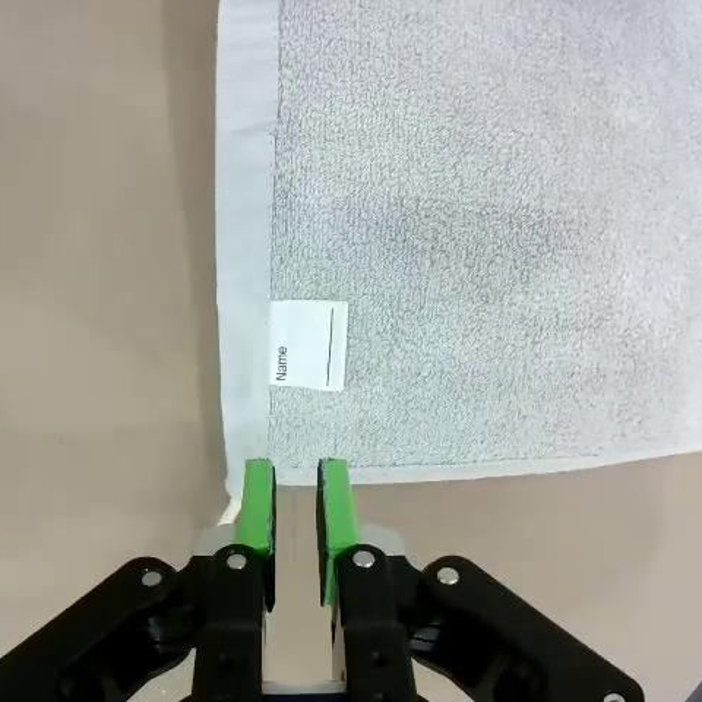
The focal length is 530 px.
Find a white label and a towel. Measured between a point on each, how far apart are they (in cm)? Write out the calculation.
White label: pixel (307, 328), depth ≈ 17.8 cm
Towel: pixel (508, 179), depth ≈ 15.8 cm
Offset across the image ≈ 8.3 cm
Depth offset = 17.8 − 15.8 = 2.0 cm
Total distance = √(offset across the image² + depth offset²) = √(8.3² + 2.0²) = 8.5 cm
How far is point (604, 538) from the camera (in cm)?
22.3
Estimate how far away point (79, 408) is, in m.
0.190
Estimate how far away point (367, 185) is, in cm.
16.0
